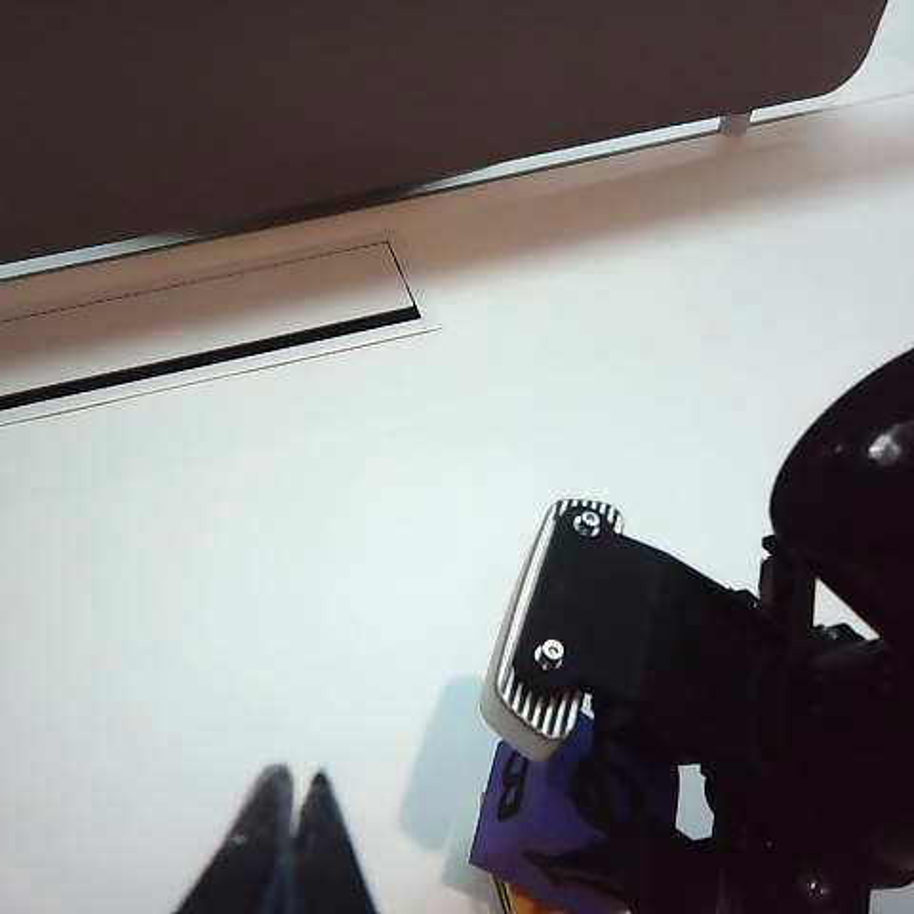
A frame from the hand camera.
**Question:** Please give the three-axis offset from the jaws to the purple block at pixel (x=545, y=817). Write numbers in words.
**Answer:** seven centimetres to the right; eighteen centimetres down; fourteen centimetres forward

